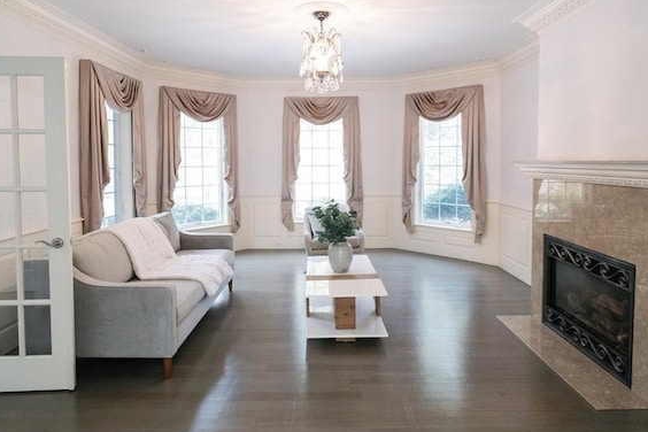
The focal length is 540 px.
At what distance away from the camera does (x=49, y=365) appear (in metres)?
3.43

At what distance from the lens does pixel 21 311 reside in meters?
3.38

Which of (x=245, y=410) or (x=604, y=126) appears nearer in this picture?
(x=245, y=410)

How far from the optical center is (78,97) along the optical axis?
5450mm

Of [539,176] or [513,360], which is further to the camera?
[539,176]

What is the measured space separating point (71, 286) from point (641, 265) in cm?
350

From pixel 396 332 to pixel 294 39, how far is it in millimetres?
3402

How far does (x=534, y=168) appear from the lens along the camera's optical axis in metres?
4.57

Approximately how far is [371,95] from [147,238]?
16.0 ft

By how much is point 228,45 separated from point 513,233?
4.20 meters

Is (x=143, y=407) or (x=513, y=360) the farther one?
(x=513, y=360)

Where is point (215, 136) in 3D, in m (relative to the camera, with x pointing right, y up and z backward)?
(-1.71, 1.26, -8.52)

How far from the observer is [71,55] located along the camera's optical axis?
17.5ft

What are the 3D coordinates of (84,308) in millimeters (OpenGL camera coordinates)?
(-1586, -613, -3585)

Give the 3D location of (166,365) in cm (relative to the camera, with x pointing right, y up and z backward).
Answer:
(-107, -102, -364)

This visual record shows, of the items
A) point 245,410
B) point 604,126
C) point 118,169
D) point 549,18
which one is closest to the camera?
point 245,410

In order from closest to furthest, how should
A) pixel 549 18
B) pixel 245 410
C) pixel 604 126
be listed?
pixel 245 410 → pixel 604 126 → pixel 549 18

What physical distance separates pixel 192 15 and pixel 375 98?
430 cm

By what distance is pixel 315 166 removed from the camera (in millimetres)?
8957

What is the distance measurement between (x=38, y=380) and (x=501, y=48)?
19.1ft

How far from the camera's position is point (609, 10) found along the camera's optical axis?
364 centimetres

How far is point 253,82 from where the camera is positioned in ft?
28.3

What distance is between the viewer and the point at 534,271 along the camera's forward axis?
4.78m
